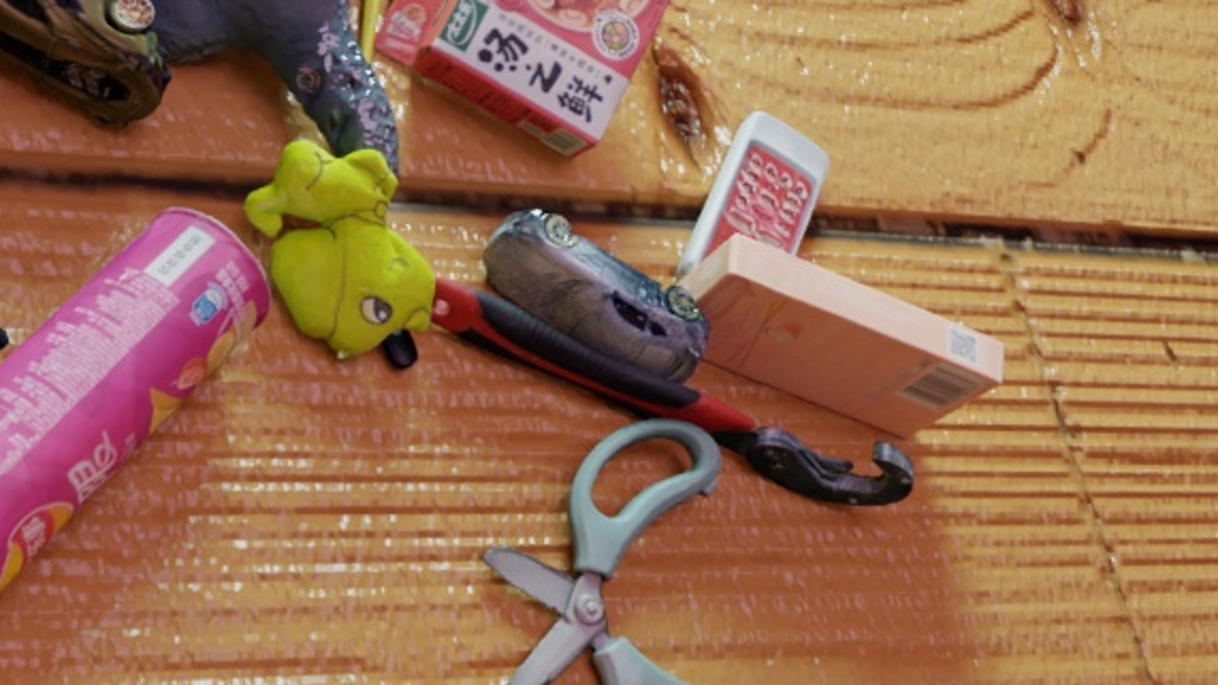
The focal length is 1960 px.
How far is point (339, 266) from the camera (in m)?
0.915
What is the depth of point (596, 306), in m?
0.955
